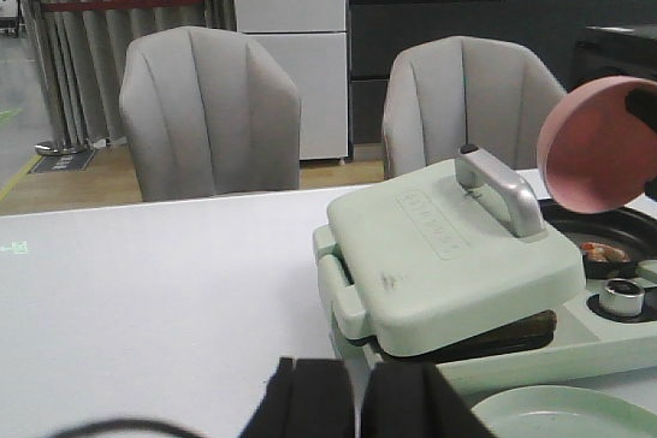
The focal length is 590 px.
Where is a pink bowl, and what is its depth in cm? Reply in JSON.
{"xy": [598, 153], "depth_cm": 56.3}
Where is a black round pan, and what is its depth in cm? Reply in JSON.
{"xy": [627, 229], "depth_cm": 64.5}
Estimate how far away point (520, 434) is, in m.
0.445
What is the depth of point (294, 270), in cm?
70.2
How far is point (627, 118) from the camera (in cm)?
54.4
